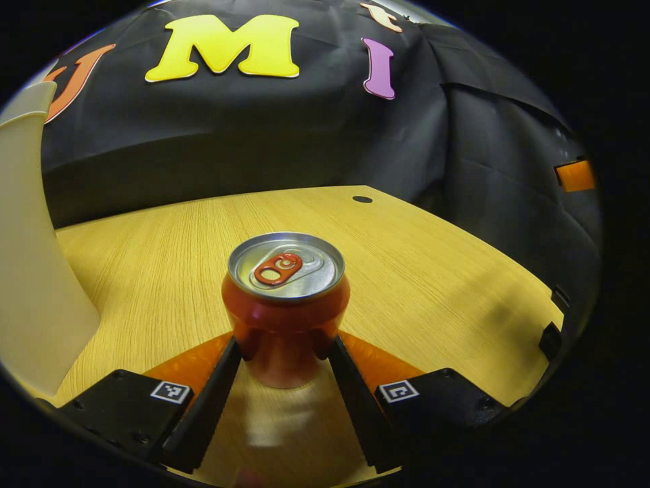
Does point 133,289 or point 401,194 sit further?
point 401,194

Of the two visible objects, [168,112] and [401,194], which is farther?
[401,194]

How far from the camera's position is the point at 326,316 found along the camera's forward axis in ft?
0.295

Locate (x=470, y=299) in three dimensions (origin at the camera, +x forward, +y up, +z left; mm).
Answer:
(239, -81, -204)

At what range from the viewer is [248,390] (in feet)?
0.377

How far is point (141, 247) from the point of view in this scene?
0.247m

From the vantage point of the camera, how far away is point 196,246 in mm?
272

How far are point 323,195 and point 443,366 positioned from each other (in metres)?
0.468

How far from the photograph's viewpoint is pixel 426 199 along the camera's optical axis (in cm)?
76.8

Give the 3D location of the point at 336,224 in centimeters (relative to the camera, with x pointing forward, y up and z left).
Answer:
(38.2, 4.0, -2.2)

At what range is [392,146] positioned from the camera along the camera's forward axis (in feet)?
2.049

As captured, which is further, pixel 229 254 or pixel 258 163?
pixel 258 163

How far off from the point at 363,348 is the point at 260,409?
87mm

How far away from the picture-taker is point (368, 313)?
20.4 cm

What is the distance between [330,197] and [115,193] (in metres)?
0.509

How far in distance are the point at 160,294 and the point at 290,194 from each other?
38.8 centimetres

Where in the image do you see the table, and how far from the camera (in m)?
[432, 271], 0.286 m

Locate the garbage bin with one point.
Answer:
(16, 271)

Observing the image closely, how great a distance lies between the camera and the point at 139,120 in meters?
0.242

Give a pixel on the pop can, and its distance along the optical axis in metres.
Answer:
(285, 308), 0.082 metres
